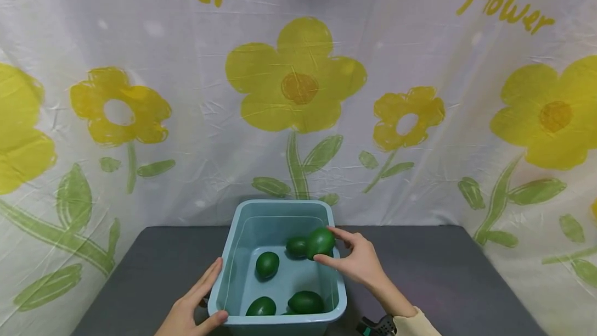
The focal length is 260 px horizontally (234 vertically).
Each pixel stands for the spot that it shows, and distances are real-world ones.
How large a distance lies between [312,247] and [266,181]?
26.5cm

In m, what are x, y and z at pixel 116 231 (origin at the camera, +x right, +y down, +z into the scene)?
(-0.430, 0.167, 0.652)

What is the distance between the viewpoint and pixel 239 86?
0.527 m

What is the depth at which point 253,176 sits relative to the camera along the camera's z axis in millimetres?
688

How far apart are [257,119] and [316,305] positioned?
470 mm

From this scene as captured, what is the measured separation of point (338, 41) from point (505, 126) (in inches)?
18.68

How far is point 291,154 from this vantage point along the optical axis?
2.142 feet

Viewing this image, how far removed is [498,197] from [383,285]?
48.4 cm

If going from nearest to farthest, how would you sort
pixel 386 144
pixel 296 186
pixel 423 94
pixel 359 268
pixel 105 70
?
pixel 359 268 → pixel 105 70 → pixel 423 94 → pixel 386 144 → pixel 296 186

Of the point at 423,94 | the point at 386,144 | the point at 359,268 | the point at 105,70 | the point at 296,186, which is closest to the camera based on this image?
the point at 359,268

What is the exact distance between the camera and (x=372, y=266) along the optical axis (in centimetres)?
45.6

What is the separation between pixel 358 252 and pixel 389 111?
1.146ft

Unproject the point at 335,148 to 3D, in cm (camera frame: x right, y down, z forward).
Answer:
(9.2, -5.4, 66.0)

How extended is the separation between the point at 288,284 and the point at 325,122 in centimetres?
44.2

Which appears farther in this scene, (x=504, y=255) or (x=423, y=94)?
(x=504, y=255)

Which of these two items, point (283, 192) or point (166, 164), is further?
point (283, 192)

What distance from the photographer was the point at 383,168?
27.34 inches

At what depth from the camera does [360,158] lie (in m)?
0.672

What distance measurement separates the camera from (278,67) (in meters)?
0.516

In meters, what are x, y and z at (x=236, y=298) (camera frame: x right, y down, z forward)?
(-0.141, 0.330, 0.602)

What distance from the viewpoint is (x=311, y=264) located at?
687 millimetres

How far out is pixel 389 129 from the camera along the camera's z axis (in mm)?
614

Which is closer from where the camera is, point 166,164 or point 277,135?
point 277,135
